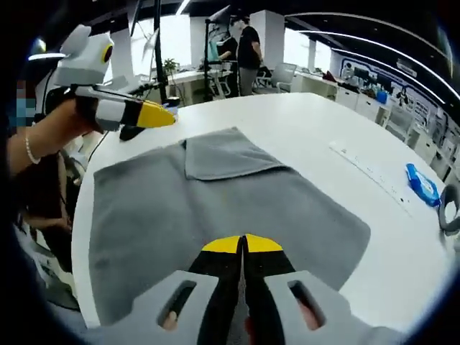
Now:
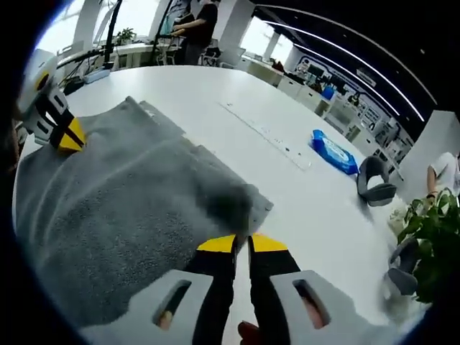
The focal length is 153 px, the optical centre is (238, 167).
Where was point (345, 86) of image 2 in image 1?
[392, 84]
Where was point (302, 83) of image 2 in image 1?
[357, 91]
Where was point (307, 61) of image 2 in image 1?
[349, 64]
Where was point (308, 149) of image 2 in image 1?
[408, 190]
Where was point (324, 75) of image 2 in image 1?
[369, 75]
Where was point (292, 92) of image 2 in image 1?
[350, 103]
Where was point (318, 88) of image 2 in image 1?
[372, 94]
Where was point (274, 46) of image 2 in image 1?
[314, 54]
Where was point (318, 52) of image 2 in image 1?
[357, 52]
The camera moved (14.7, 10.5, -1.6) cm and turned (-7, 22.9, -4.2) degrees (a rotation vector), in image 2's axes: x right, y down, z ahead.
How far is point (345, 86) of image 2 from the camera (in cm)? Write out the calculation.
Same point in image 1: (392, 84)
Lens distortion: too large to triangulate
Depth by eye ≈ 409.2 cm
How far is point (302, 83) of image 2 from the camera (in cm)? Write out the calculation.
Same point in image 1: (357, 91)
Lens distortion: too large to triangulate
Depth by eye ≈ 223.1 cm
